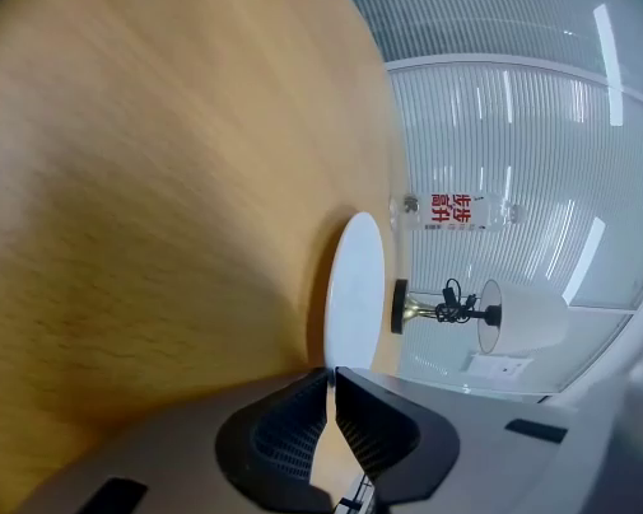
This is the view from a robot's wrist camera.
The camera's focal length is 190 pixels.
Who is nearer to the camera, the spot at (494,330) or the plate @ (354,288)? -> The plate @ (354,288)
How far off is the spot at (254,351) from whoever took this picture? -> 70 millimeters
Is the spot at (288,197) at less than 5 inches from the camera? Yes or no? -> Yes
